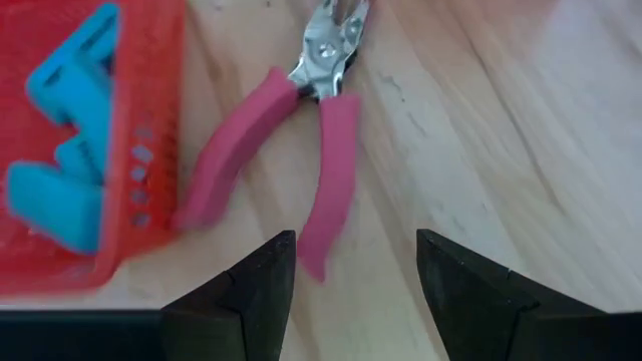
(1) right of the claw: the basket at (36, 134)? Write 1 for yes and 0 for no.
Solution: 0
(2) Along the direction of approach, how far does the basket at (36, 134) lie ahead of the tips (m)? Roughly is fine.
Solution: 0.05 meters
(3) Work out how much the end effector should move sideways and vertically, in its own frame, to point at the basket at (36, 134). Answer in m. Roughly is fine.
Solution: left 0.14 meters, up 0.03 meters
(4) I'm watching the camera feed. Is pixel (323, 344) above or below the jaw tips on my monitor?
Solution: below
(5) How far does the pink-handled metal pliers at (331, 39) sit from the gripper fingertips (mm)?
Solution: 86 millimeters
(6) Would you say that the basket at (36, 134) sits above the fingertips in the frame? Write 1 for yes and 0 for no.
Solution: 1
